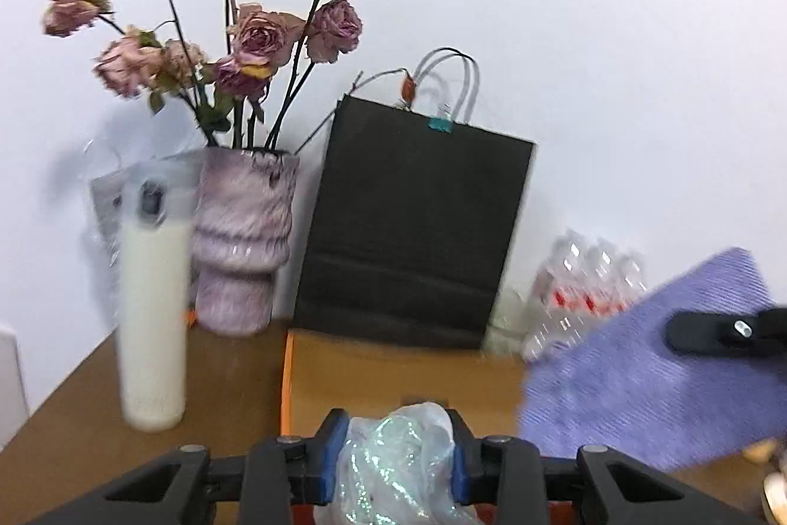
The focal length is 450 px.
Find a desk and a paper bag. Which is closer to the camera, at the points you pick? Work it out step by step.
Desk: at (71, 435), depth ~ 30.5 cm
Paper bag: at (416, 227), depth ~ 53.9 cm
Depths: 30.5 < 53.9
Closer to the camera: desk
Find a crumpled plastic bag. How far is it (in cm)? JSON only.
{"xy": [398, 483], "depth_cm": 11.0}
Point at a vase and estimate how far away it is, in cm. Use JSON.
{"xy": [243, 251], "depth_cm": 51.1}
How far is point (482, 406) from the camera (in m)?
0.504
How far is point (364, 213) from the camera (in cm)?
52.8
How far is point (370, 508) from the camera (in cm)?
10.6
